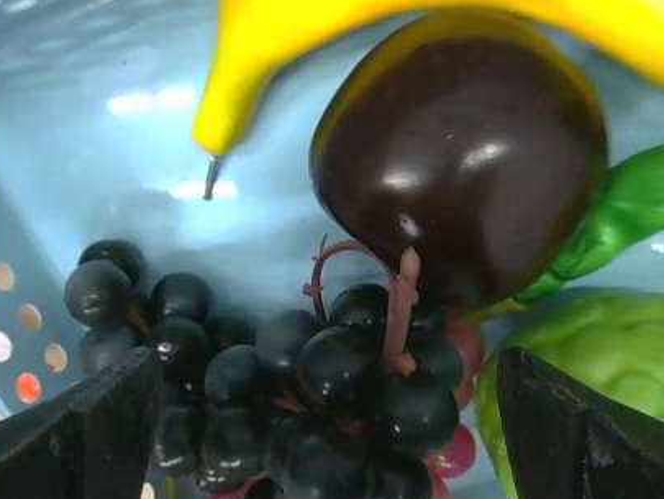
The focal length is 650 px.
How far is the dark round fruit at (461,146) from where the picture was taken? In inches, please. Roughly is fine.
5 in.
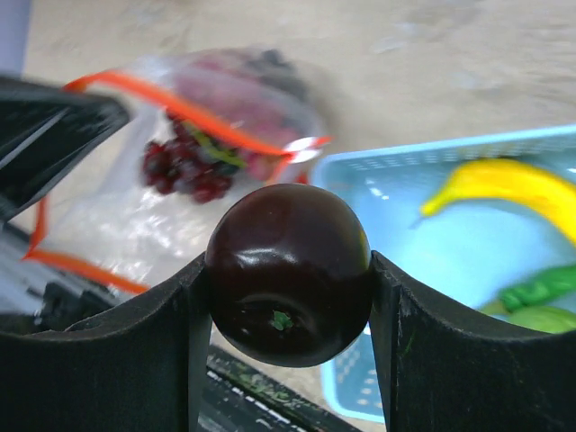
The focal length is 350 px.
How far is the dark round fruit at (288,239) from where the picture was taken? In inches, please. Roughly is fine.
4 in.
